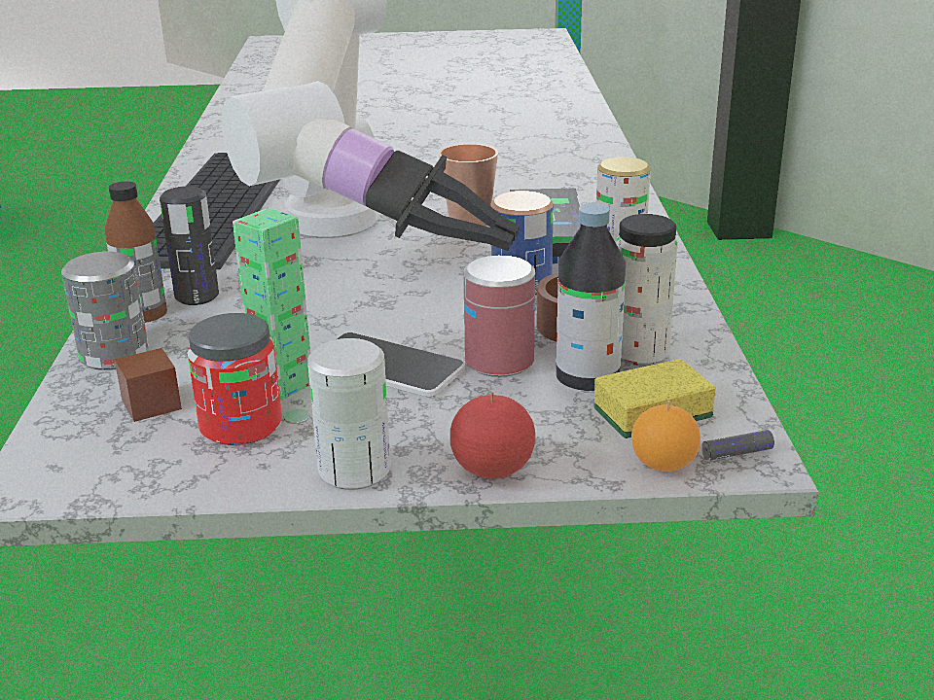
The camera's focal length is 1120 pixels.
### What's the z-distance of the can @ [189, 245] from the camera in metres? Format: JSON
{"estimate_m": 1.30}

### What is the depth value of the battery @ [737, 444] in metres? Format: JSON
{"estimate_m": 1.03}

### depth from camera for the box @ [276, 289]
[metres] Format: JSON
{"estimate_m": 1.09}

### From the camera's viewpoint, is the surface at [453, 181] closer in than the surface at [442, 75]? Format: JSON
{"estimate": true}

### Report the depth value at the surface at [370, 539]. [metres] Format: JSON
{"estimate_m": 2.28}

